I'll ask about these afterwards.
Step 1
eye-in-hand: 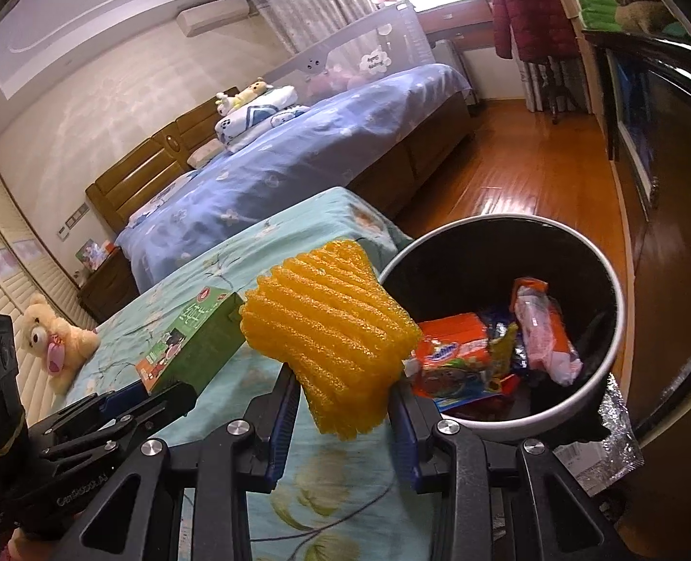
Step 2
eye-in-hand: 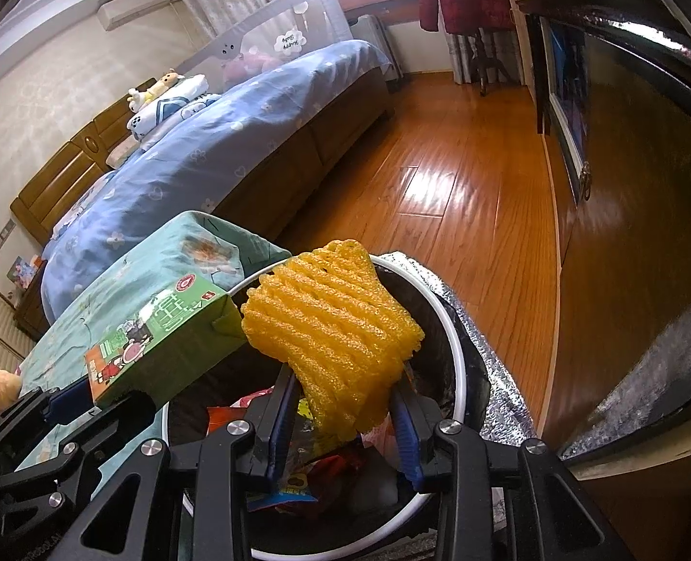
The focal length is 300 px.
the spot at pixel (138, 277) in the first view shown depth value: 59.0 cm
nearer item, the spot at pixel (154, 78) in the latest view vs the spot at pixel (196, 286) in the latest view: the spot at pixel (196, 286) in the latest view
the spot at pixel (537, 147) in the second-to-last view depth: 112.3 cm
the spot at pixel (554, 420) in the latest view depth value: 28.3 cm
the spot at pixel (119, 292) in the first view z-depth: 167.0 cm
